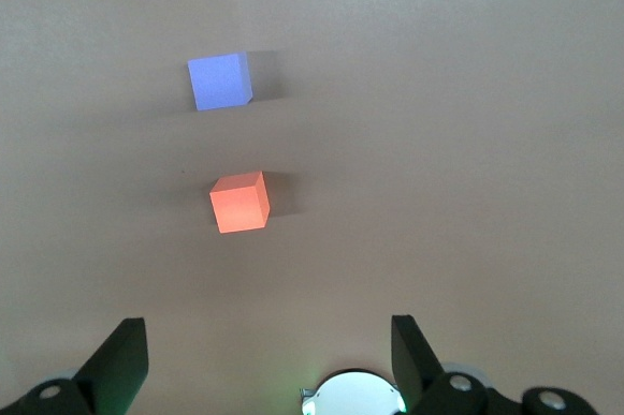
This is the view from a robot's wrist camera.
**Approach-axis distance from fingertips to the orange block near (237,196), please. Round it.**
Something like 38 centimeters.

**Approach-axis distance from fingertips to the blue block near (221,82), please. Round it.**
Something like 34 centimeters.

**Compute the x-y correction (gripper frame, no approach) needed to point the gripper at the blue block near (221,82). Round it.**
It's 7 centimeters to the left and 13 centimeters up.

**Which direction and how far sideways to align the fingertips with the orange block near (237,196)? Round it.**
Something like 6 centimeters to the left.

